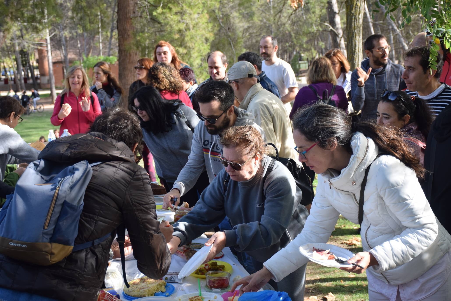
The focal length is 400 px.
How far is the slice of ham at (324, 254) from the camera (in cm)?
185.8
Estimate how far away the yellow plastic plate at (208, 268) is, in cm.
246.5
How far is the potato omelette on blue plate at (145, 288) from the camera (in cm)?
220.9
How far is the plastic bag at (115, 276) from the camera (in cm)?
232.0
